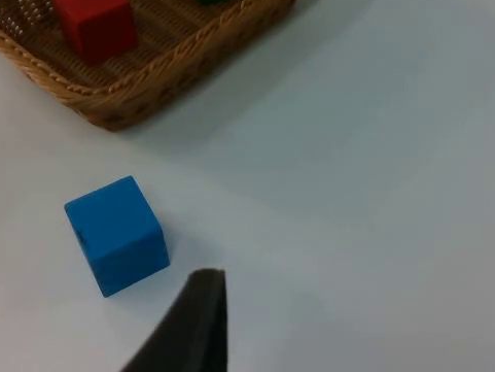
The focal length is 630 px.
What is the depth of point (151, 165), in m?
0.49
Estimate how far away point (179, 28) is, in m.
0.58
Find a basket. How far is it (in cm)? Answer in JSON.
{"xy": [32, 31], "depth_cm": 57.4}
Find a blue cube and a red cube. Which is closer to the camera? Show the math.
Blue cube: pixel (114, 223), depth ≈ 40.3 cm
Red cube: pixel (94, 11), depth ≈ 51.8 cm
Comparison: 40.3 < 51.8
Closer to the camera: blue cube
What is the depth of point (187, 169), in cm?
48.9
